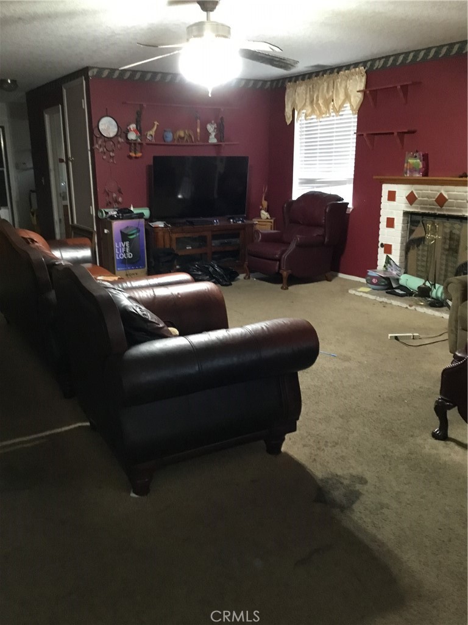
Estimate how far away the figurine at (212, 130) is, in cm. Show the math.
Opposite edges: (211, 121), (212, 143)
True size ≈ 28.0 cm
Apparent size = sqrt((212 - 211)^2 + (143 - 121)^2) = 22 px
Focal length ≈ 560 px
Depth = focal length * true size / apparent size = 560 * 28.0 / 22 = 712.7 cm
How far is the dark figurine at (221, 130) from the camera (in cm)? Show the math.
Opposite edges: (220, 116), (221, 142)
True size ≈ 33.7 cm
Apparent size = sqrt((221 - 220)^2 + (142 - 116)^2) = 26 px
Depth = focal length * true size / apparent size = 560 * 33.7 / 26 = 725.8 cm
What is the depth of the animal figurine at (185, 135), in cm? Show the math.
Opposite edges: (174, 136), (193, 136)
True size ≈ 25.3 cm
Apparent size = 193 - 174 = 19 px
Depth = focal length * true size / apparent size = 560 * 25.3 / 19 = 745.7 cm
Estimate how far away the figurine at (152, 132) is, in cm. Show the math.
Opposite edges: (154, 121), (149, 142)
True size ≈ 25.9 cm
Apparent size = sqrt((154 - 149)^2 + (142 - 121)^2) = 22 px
Depth = focal length * true size / apparent size = 560 * 25.9 / 22 = 659.3 cm
